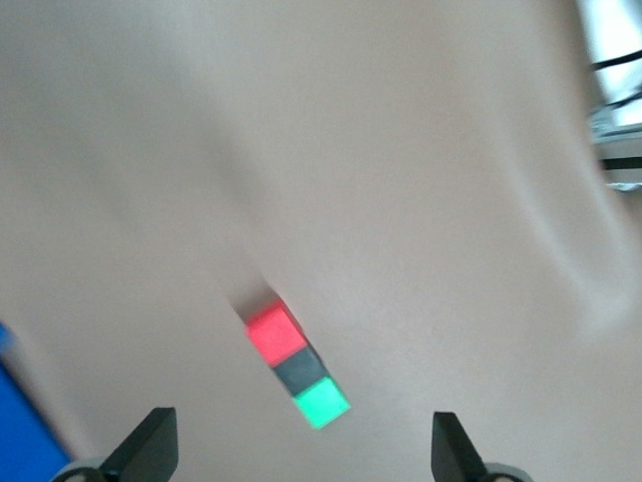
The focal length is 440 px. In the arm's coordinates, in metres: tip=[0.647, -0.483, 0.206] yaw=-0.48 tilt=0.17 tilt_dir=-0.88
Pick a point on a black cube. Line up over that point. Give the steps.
Black cube: pixel (298, 368)
Where the gripper would land: (283, 314)
Offset right in the picture ≈ 0.012 m
Offset up in the picture ≈ -0.048 m
Picture right, in the arm's axes = (cos(yaw), sin(yaw)) = (cos(-0.48), sin(-0.48)) = (0.887, -0.462)
Picture up, in the arm's axes = (-sin(yaw), cos(yaw)) = (0.462, 0.887)
Move = offset right × picture right + offset up × picture up = 0.012 × (0.887, -0.462) + (-0.048) × (0.462, 0.887) = (-0.012, -0.048) m
Goal = tip + move = (0.647, -0.483) + (-0.012, -0.048) = (0.635, -0.531) m
Length of the move = √((-0.012)² + (-0.048)²) = 0.049 m
Lined up before the move (within 0.02 m)? 0.049 ≥ 0.02, so no
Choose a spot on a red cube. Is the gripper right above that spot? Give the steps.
Red cube: pixel (271, 332)
Where the gripper would land: (283, 314)
Offset right in the picture ≈ -0.010 m
Offset up in the picture ≈ -0.014 m
Picture right, in the arm's axes = (cos(yaw), sin(yaw)) = (cos(-0.48), sin(-0.48)) = (0.887, -0.462)
Picture up, in the arm's axes = (-sin(yaw), cos(yaw)) = (0.462, 0.887)
Move = offset right × picture right + offset up × picture up = -0.010 × (0.887, -0.462) + (-0.014) × (0.462, 0.887) = (-0.015, -0.008) m
Goal = tip + move = (0.647, -0.483) + (-0.015, -0.008) = (0.632, -0.491) m
Length of the move = √((-0.015)² + (-0.008)²) = 0.017 m
Lined up (within 0.02 m)? 0.017 < 0.02, so yes
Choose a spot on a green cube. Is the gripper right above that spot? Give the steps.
Green cube: pixel (324, 405)
Where the gripper would land: (283, 314)
Offset right in the picture ≈ 0.033 m
Offset up in the picture ≈ -0.084 m
Picture right, in the arm's axes = (cos(yaw), sin(yaw)) = (cos(-0.48), sin(-0.48)) = (0.887, -0.462)
Picture up, in the arm's axes = (-sin(yaw), cos(yaw)) = (0.462, 0.887)
Move = offset right × picture right + offset up × picture up = 0.033 × (0.887, -0.462) + (-0.084) × (0.462, 0.887) = (-0.010, -0.090) m
Goal = tip + move = (0.647, -0.483) + (-0.010, -0.090) = (0.637, -0.573) m
Length of the move = √((-0.010)² + (-0.090)²) = 0.091 m
Lined up (within 0.02 m)? 0.091 ≥ 0.02, so no
